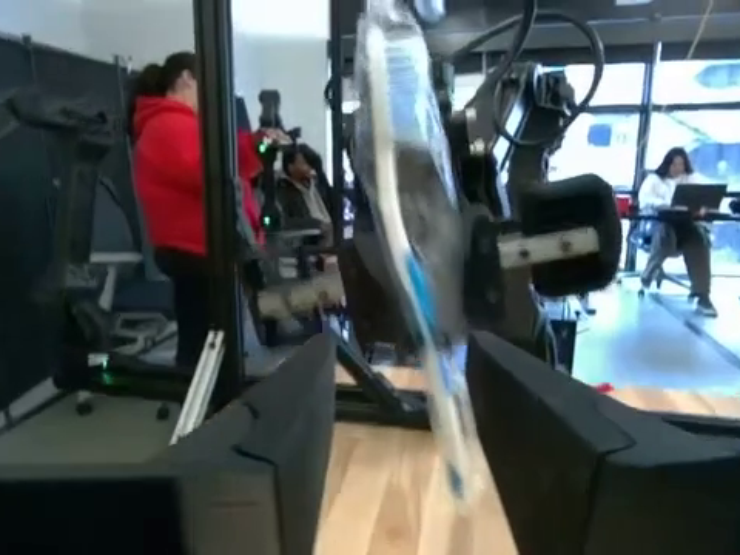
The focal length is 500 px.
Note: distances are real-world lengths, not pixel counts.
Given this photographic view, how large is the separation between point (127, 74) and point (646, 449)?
3719mm

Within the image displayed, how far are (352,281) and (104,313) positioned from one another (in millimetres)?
623

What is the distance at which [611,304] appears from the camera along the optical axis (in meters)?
3.794

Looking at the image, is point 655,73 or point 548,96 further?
point 655,73

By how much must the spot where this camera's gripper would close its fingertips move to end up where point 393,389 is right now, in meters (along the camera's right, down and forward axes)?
(0.021, 0.121, 0.517)

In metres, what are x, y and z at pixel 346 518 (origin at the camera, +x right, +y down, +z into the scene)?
(-0.022, 0.219, 0.456)

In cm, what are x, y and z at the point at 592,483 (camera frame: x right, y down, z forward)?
(2.7, 2.5, 6.1)

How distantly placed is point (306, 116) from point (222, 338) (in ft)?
10.326

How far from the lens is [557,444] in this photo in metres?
0.069

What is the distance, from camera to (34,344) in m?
2.467

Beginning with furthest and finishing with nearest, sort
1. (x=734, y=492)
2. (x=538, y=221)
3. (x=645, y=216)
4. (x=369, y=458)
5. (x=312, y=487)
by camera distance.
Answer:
1. (x=645, y=216)
2. (x=369, y=458)
3. (x=538, y=221)
4. (x=312, y=487)
5. (x=734, y=492)

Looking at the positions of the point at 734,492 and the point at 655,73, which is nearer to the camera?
the point at 734,492

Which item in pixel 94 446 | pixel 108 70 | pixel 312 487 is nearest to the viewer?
pixel 312 487

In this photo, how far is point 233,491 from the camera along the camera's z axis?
4.7 cm

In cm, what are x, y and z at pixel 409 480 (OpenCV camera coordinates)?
(4.0, 20.6, 51.3)

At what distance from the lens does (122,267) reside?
2.292m

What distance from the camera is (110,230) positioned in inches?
99.81

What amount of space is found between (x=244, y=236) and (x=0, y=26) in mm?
2837

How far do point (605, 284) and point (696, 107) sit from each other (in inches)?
171.67

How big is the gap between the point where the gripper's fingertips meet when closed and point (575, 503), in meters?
0.050

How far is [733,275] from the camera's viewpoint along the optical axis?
3.727 m

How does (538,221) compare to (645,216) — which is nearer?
(538,221)

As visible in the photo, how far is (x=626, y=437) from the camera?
0.063 metres

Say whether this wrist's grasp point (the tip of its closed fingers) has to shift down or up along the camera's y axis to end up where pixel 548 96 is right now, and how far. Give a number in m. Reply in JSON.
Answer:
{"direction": "up", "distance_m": 0.193}

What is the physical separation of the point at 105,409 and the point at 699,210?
3.884 metres

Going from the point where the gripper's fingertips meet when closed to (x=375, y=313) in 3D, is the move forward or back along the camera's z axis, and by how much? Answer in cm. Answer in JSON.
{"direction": "forward", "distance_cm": 11.6}

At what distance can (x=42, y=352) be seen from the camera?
250.6cm
